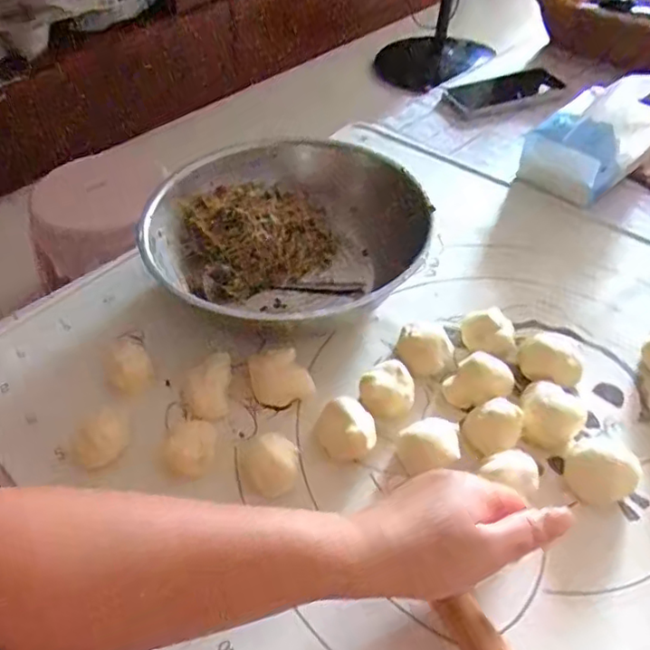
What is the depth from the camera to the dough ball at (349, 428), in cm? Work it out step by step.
Edges: (345, 396), (345, 462)
Physical span parallel to the image plane ~ 5.1 cm
Apparent span = 462 - 396 = 66 px
Focal length ~ 590 px
Distance = focal length * physical span / apparent span = 590 * 5.1 / 66 = 45.6 cm
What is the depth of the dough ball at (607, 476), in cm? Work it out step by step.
Edges: (562, 473), (642, 473)
Physical span parallel to the image plane ~ 5.7 cm
Apparent span = 642 - 562 = 80 px
Distance = focal length * physical span / apparent span = 590 * 5.7 / 80 = 42.0 cm
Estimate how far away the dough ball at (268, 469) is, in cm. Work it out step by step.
Edges: (268, 432), (268, 498)
Physical span parallel to the image plane ~ 5.0 cm
Apparent span = 498 - 432 = 66 px
Distance = focal length * physical span / apparent span = 590 * 5.0 / 66 = 44.7 cm
